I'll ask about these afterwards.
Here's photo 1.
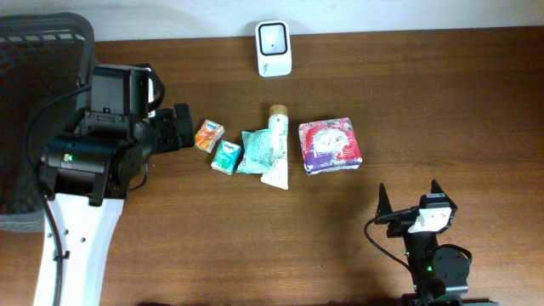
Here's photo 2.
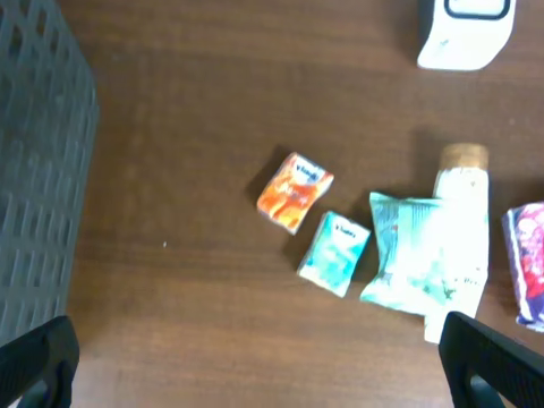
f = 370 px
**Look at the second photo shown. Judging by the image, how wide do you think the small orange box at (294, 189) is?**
About 5.3 centimeters.

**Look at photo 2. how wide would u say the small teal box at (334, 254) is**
About 5.2 centimeters.

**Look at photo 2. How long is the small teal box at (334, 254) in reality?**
About 7.6 centimeters.

